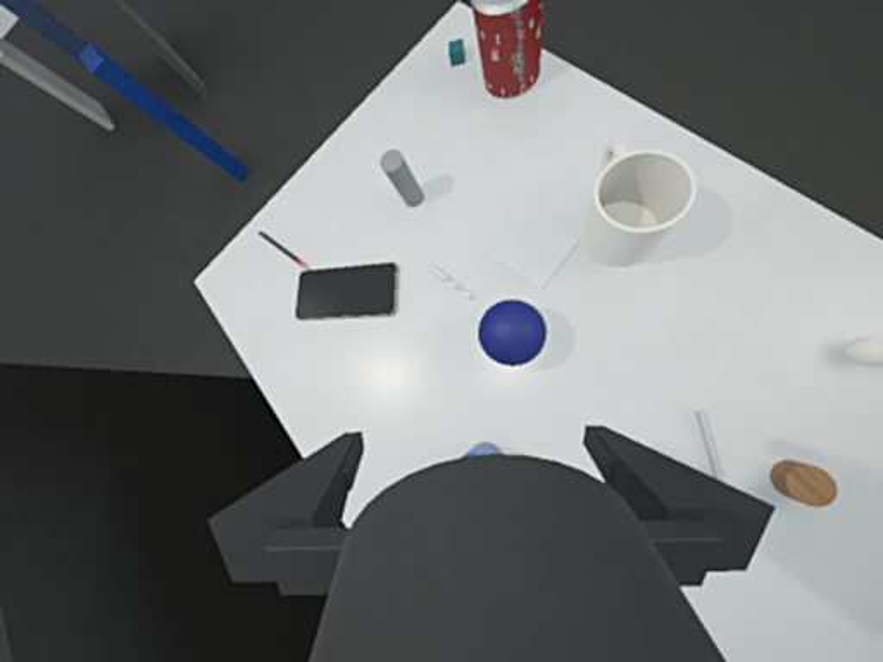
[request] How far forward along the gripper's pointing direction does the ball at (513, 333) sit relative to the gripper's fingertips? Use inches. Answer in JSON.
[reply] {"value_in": 6.8}
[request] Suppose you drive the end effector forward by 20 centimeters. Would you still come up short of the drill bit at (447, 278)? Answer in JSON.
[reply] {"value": true}
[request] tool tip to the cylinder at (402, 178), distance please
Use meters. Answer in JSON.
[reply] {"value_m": 0.340}
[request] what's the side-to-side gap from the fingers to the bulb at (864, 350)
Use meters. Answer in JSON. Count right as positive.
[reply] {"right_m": 0.340}
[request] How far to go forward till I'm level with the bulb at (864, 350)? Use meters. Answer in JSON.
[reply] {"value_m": 0.138}
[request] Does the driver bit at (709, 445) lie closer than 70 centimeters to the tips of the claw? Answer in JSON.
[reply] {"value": true}
